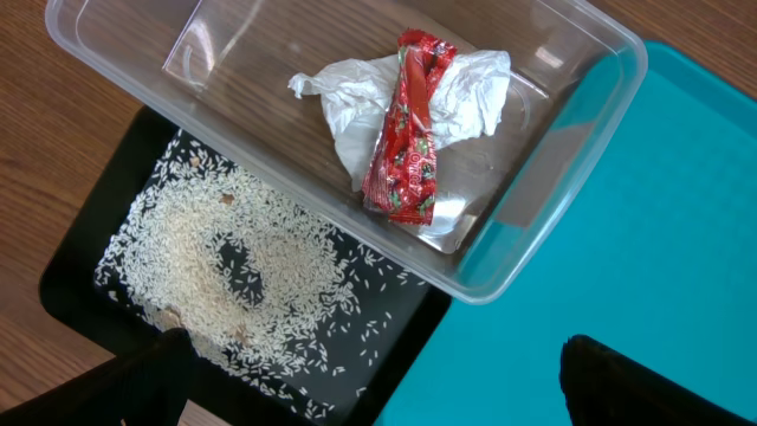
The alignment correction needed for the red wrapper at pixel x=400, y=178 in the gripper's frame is 14 mm right and 23 mm down.
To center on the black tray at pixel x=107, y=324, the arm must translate left.
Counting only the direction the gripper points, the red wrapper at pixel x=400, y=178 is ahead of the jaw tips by 181 mm.
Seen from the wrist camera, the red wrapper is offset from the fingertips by 14 mm right.
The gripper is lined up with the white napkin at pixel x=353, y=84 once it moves 18 mm left and 37 mm up.
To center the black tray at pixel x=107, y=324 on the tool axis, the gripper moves 223 mm left and 145 mm down.
